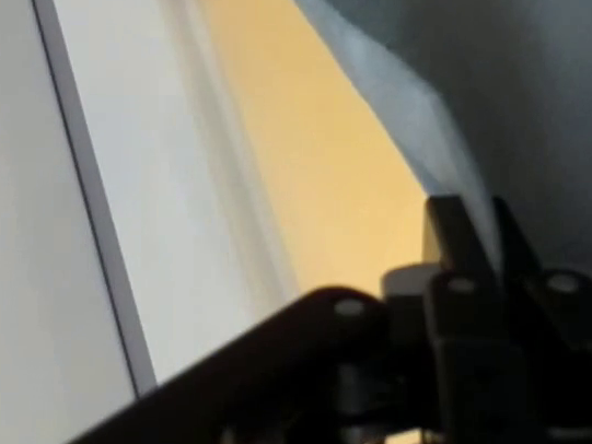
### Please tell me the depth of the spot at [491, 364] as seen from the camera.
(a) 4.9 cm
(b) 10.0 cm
b

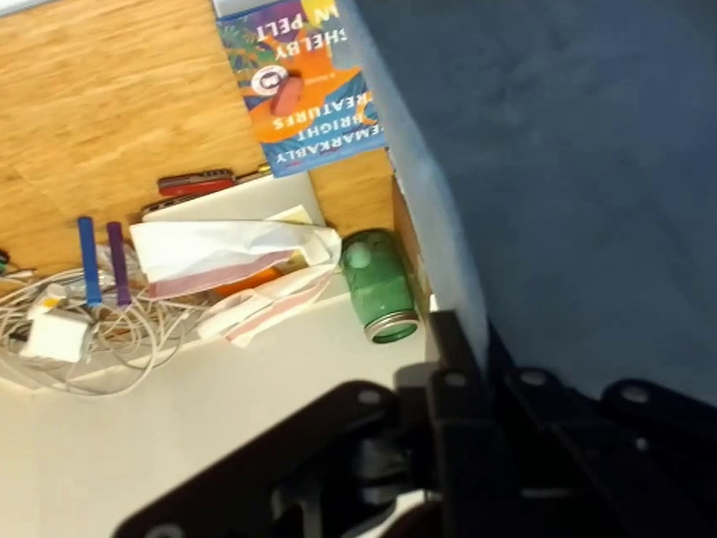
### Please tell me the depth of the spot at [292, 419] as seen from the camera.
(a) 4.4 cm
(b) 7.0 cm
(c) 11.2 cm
c

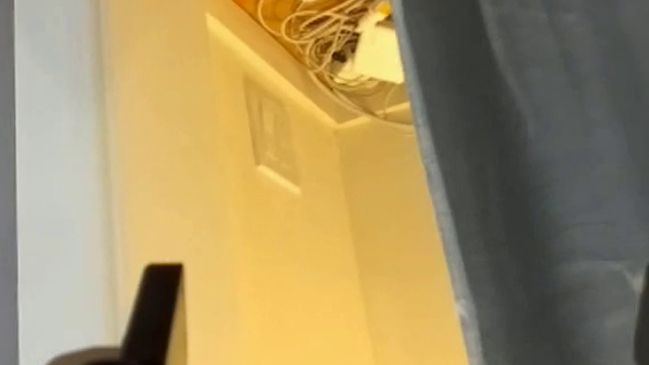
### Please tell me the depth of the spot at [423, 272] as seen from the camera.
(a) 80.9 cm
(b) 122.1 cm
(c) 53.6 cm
b

